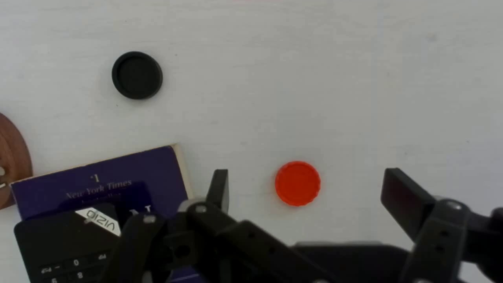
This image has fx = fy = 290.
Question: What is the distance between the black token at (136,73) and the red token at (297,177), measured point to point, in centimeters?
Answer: 13.0

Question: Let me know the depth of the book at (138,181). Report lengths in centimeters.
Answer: 17.4

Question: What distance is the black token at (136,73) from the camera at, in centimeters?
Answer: 19.3

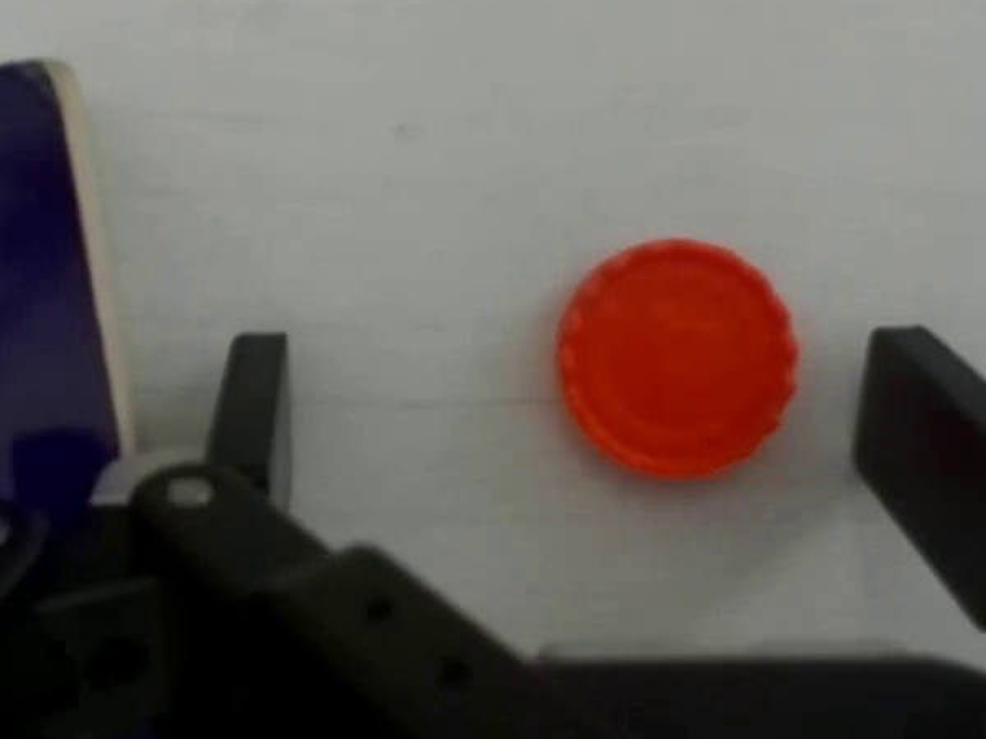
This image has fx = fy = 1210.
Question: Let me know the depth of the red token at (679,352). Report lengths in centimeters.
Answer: 16.1

